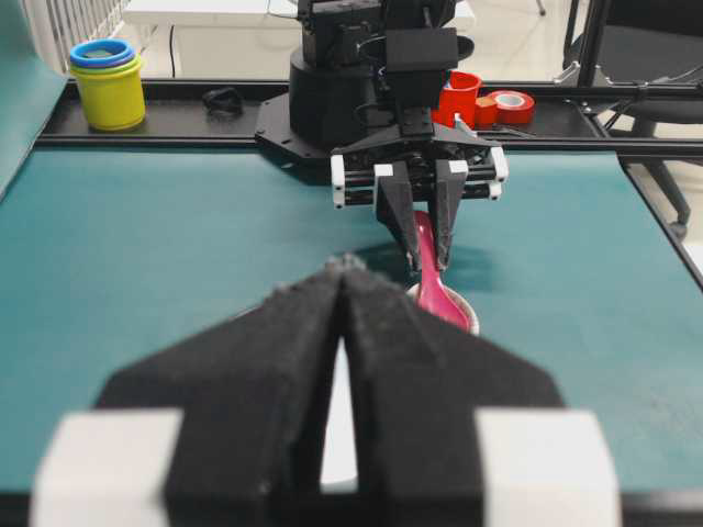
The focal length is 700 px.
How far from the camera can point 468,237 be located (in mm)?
664

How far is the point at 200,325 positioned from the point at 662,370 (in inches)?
14.07

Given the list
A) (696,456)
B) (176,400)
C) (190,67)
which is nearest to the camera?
(176,400)

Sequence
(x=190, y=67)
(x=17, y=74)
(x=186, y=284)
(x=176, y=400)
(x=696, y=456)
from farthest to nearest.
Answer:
(x=190, y=67) > (x=17, y=74) > (x=186, y=284) > (x=696, y=456) > (x=176, y=400)

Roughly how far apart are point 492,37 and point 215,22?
2574 mm

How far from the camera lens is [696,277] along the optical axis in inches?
24.16

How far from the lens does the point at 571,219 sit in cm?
68.8

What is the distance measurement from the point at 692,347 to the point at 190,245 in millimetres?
434

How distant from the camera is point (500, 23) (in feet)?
12.366

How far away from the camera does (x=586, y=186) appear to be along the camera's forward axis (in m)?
0.739

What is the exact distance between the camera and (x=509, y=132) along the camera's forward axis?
0.842 meters

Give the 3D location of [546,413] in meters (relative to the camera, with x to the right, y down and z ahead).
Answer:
(0.019, 0.014, 0.064)

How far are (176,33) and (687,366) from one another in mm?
1224

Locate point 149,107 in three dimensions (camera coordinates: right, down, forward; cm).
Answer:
(-24.2, -19.4, 89.2)

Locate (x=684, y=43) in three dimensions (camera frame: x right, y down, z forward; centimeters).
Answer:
(89.7, -55.9, 179.9)

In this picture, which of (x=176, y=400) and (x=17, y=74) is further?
(x=17, y=74)

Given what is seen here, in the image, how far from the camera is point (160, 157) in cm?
78.1

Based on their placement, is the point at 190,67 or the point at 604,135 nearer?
the point at 604,135

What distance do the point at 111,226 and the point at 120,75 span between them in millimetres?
225

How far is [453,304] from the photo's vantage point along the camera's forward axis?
518mm

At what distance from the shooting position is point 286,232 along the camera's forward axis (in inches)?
26.21

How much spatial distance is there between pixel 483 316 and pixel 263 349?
0.512m
